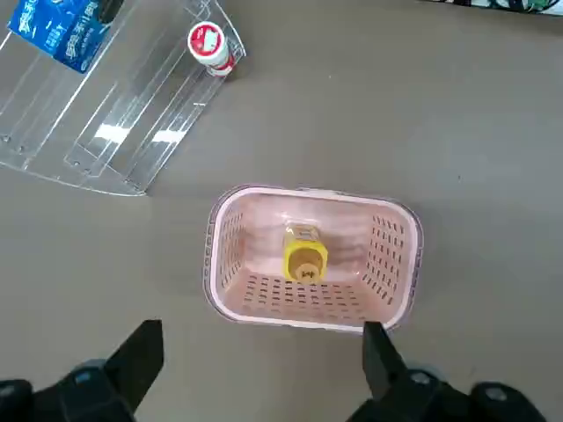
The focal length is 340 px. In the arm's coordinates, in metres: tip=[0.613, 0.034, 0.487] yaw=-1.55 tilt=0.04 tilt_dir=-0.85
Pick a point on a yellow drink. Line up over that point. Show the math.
Yellow drink: pixel (304, 255)
Where the gripper would land: (275, 216)
Gap right in the picture ≈ 0.040 m
Gap up in the picture ≈ -0.032 m
Picture right, in the arm's axes = (cos(yaw), sin(yaw)) = (cos(-1.55), sin(-1.55)) = (0.021, -1.000)
Picture up, in the arm's axes = (-sin(yaw), cos(yaw)) = (1.000, 0.021)
Move = gap right × picture right + gap up × picture up = 0.040 × (0.021, -1.000) + (-0.032) × (1.000, 0.021) = (-0.031, -0.041) m
New position = tip + move = (0.613, 0.034) + (-0.031, -0.041) = (0.582, -0.007) m
Length of the move = √((-0.031)² + (-0.041)²) = 0.051 m
Already lined up (within 0.02 m)? 0.051 ≥ 0.02, so no
